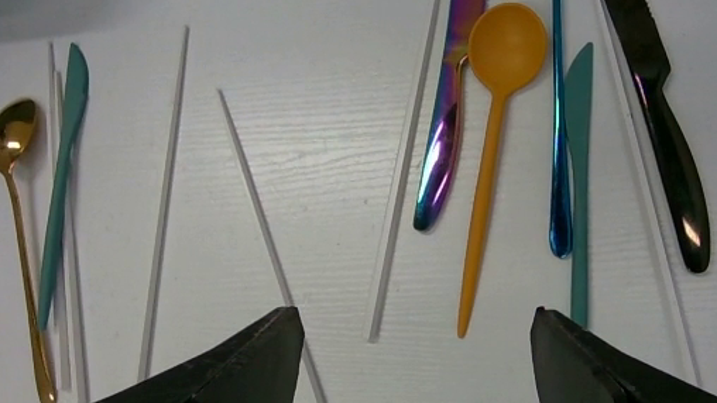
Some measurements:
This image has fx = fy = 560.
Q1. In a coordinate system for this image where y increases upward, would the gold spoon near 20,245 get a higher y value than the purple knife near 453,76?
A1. No.

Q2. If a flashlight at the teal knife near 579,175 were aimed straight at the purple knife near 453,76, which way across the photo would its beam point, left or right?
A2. Left.

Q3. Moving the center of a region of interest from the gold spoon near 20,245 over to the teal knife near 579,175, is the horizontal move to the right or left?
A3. Right.

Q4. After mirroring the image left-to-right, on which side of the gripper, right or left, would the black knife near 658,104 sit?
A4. Left.

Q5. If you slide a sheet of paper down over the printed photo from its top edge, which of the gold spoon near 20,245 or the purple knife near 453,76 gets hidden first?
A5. The purple knife.

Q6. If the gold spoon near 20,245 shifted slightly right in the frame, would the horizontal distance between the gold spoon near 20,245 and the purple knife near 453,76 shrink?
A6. Yes.

